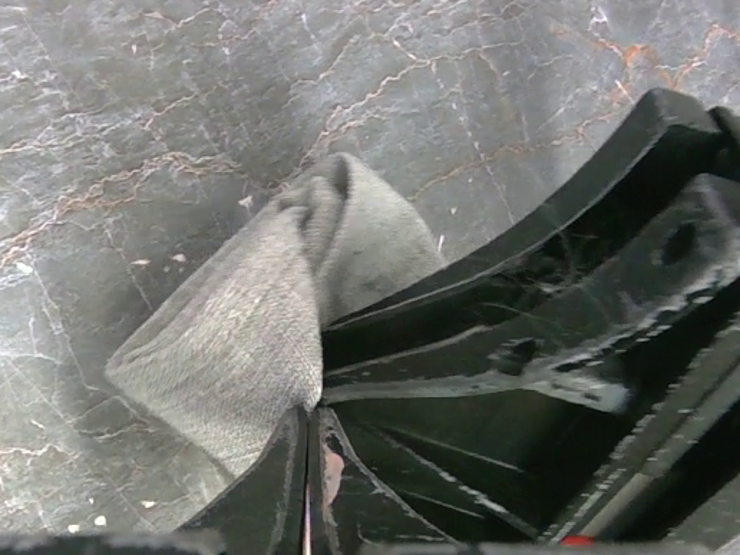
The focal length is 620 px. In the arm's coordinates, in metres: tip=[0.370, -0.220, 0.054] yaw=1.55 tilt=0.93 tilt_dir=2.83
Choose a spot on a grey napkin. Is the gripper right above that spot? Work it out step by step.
Grey napkin: pixel (215, 366)
Spot straight below the gripper: (258, 407)
Offset right in the picture ≈ -0.020 m
Offset up in the picture ≈ 0.015 m
Picture right, in the arm's axes = (cos(yaw), sin(yaw)) = (cos(1.55), sin(1.55)) = (0.021, 1.000)
Picture up, in the arm's axes = (-sin(yaw), cos(yaw)) = (-1.000, 0.021)
Move = offset right × picture right + offset up × picture up = -0.020 × (0.021, 1.000) + 0.015 × (-1.000, 0.021) = (-0.015, -0.020) m
New position = tip + move = (0.370, -0.220) + (-0.015, -0.020) = (0.355, -0.240) m
Length of the move = √((-0.015)² + (-0.020)²) = 0.025 m
Lined up (within 0.02 m)? 0.025 ≥ 0.02, so no
